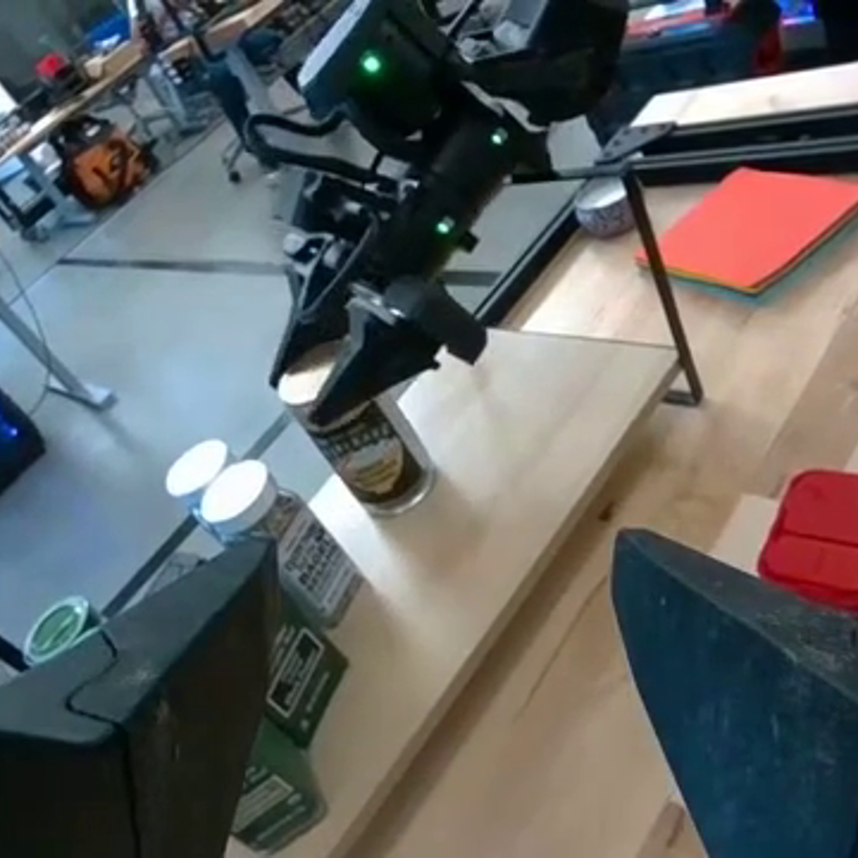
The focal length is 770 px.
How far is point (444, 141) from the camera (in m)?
0.431
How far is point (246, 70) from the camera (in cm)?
366.7
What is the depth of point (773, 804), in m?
0.070
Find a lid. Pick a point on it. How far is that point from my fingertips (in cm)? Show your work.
Where the fingertips would meet: at (437, 570), depth ≈ 11.0 cm
Lid: at (241, 492), depth ≈ 43.1 cm
Ahead = object depth - fingertip depth = 43.1 - 11.0 = 32.1 cm
Right of the fingertips ≈ -7.9 cm
Down from the fingertips ≈ 1.3 cm
Total distance = sqrt(ahead^2 + right^2 + down^2) = sqrt(32.1^2 + (-7.9)^2 + 1.3^2) = 33.1 cm
